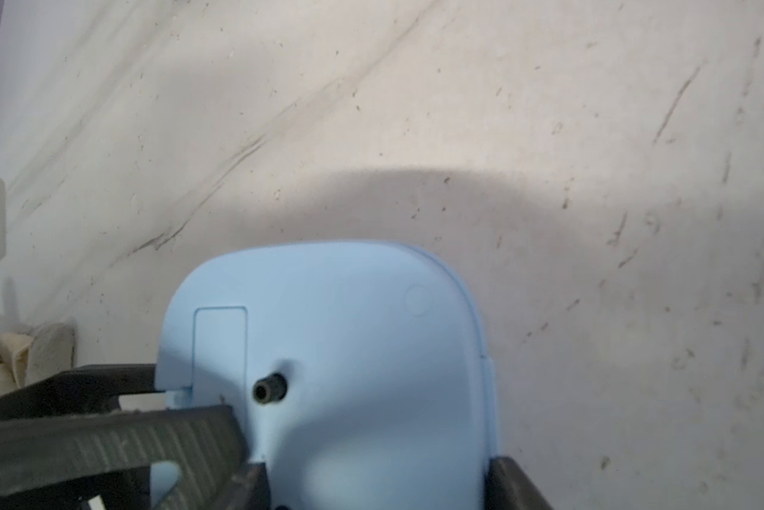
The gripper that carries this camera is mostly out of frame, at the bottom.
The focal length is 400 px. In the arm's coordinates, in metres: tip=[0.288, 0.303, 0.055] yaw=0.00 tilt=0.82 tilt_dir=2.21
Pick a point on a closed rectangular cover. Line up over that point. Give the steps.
Closed rectangular cover: at (221, 338)
Going straight down, the gripper lands at: (376, 481)
Error right in the image ≈ -0.039 m
Error up in the image ≈ 0.030 m
Image right, in the arm's axes = (cos(yaw), sin(yaw)) = (cos(0.00), sin(0.00)) = (1.000, 0.000)
Image up, in the arm's axes = (-sin(yaw), cos(yaw)) = (0.000, 1.000)
Move = error right · image right + error up · image up = -0.039 · (1.000, 0.000) + 0.030 · (0.000, 1.000) = (-0.039, 0.030) m
New position = tip + move = (0.288, 0.303) + (-0.039, 0.030) = (0.249, 0.333) m
Length of the move = √((-0.039)² + 0.030²) = 0.049 m
Lined up before moving (within 0.02 m)? 0.049 ≥ 0.02, so no
